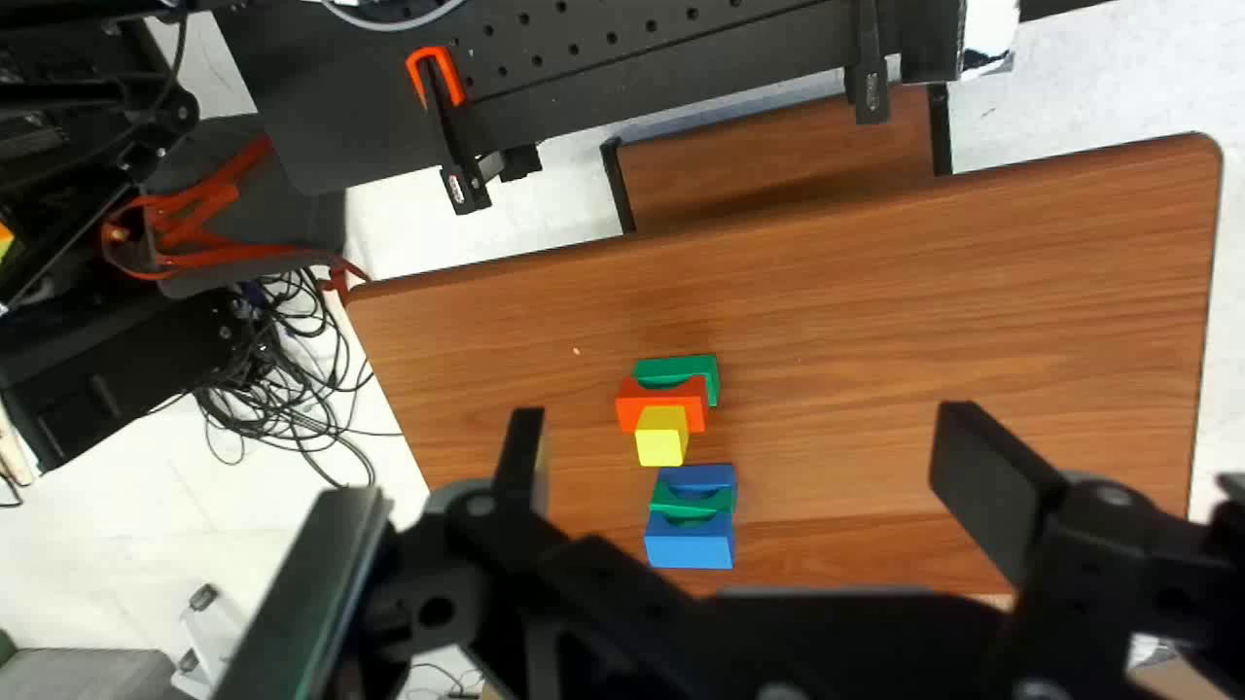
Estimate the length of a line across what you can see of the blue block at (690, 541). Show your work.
Physical span ≈ 6.3 cm
Edges: (645, 541), (733, 541)
Span in pixels = 733 - 645 = 88 px
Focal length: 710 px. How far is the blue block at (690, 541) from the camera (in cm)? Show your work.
Depth = focal length * physical span / span in pixels = 710 * 6.3 / 88 = 50.8 cm
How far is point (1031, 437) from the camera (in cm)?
50.2
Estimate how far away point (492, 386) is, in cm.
59.2
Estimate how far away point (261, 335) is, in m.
1.576
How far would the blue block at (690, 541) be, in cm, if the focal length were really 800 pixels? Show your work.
Depth = focal length * physical span / span in pixels = 800 * 6.3 / 88 = 57.3 cm
